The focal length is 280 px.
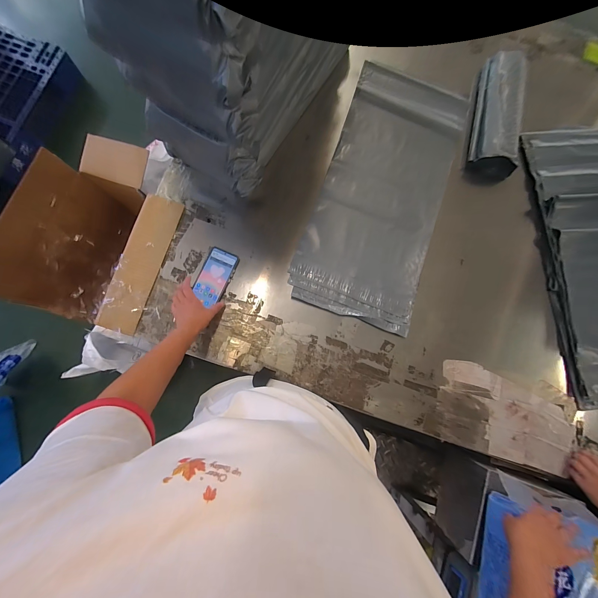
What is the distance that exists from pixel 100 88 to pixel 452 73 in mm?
2140

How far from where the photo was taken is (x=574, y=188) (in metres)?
0.82

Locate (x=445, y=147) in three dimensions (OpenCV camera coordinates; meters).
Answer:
(0.431, -0.443, 0.840)

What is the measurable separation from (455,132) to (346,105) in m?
0.34

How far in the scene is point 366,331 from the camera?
73.5cm

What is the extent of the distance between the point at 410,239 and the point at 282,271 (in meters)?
0.37

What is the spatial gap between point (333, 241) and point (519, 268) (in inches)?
23.80

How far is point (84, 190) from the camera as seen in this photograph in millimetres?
805

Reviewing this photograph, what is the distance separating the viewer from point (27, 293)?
29.34 inches

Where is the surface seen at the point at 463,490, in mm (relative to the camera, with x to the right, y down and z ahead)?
(411, 483, 687)

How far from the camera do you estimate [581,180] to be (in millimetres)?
827

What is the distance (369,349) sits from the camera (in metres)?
0.73

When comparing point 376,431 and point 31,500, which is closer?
point 31,500

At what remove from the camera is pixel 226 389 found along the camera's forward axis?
0.53 m

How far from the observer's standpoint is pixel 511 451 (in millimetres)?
724

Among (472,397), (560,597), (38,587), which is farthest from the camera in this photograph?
(472,397)

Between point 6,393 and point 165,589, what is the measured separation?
1.78 meters

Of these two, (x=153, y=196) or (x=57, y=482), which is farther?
(x=153, y=196)

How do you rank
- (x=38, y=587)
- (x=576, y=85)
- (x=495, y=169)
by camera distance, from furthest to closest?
1. (x=576, y=85)
2. (x=495, y=169)
3. (x=38, y=587)

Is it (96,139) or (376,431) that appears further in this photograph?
(376,431)

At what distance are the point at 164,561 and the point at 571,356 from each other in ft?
3.33

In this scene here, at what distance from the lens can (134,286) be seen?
689 millimetres

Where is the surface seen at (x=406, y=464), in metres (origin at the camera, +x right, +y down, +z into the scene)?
(0.382, 0.595, 0.977)
